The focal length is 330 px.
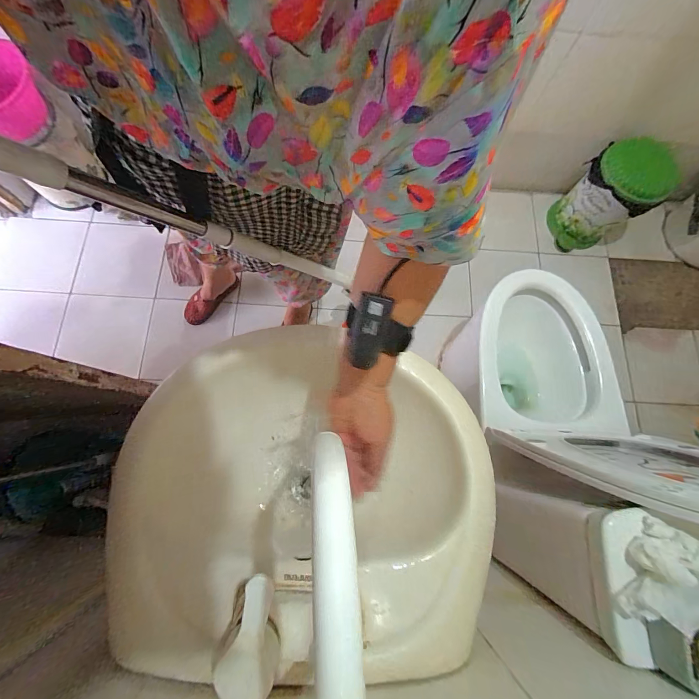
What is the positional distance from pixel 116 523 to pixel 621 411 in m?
1.046

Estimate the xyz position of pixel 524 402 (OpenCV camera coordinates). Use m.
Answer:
(0.532, 0.159, 1.024)

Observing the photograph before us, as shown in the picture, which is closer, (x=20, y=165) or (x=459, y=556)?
(x=20, y=165)

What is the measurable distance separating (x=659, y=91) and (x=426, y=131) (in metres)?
1.530

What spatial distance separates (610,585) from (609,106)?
146.8 centimetres

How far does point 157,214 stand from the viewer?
1.346 ft

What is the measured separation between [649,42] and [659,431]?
1.308 meters

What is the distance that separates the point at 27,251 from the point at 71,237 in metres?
0.142

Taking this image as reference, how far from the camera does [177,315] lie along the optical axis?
115.5 cm

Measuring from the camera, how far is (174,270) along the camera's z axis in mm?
1193

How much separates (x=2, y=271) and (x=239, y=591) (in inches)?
54.49

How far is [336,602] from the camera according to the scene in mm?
143

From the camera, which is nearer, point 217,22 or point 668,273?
point 217,22

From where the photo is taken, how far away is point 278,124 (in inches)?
8.94

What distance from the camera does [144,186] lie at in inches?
14.93

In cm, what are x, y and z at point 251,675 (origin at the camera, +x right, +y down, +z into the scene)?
(-8.3, 27.2, 28.2)

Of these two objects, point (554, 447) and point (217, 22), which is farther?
point (554, 447)

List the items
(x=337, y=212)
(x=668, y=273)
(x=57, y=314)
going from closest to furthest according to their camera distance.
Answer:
1. (x=337, y=212)
2. (x=57, y=314)
3. (x=668, y=273)

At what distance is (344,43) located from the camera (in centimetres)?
16.5

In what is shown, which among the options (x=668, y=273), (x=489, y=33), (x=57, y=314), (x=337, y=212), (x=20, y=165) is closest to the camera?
(x=489, y=33)

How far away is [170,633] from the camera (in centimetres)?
35.5

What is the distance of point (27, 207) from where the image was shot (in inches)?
45.81

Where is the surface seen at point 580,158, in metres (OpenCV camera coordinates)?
(0.868, -0.726, 1.252)
